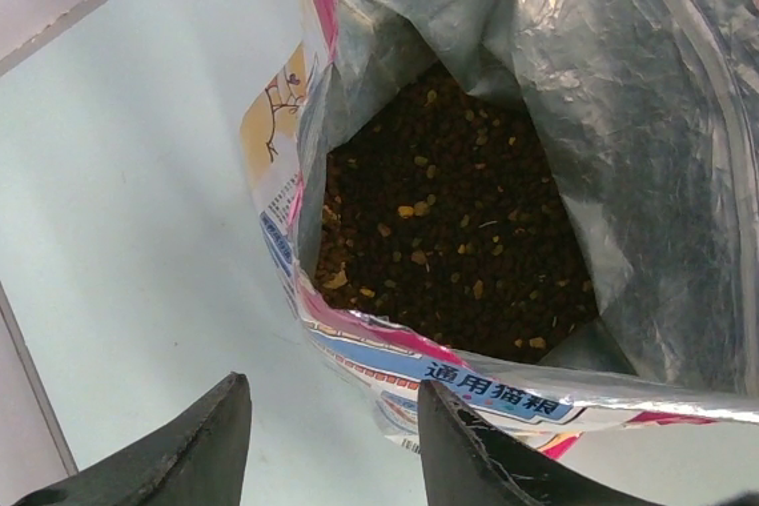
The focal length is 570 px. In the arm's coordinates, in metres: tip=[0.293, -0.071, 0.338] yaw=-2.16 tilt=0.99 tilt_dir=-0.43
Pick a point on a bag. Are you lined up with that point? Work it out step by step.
Bag: pixel (699, 185)
Going straight down, the gripper lands at: (370, 384)
Gap right in the picture ≈ 0.119 m
Gap up in the picture ≈ 0.071 m
Picture right, in the arm's axes = (cos(yaw), sin(yaw)) = (cos(-2.16), sin(-2.16)) = (-0.556, -0.831)
Picture up, in the arm's axes = (-sin(yaw), cos(yaw)) = (0.831, -0.556)
Move = gap right × picture right + gap up × picture up = 0.119 × (-0.556, -0.831) + 0.071 × (0.831, -0.556) = (-0.007, -0.138) m
New position = tip + move = (0.293, -0.071) + (-0.007, -0.138) = (0.286, -0.209) m
Length of the move = √((-0.007)² + (-0.138)²) = 0.138 m
Lined up (within 0.02 m)? 0.138 ≥ 0.02, so no
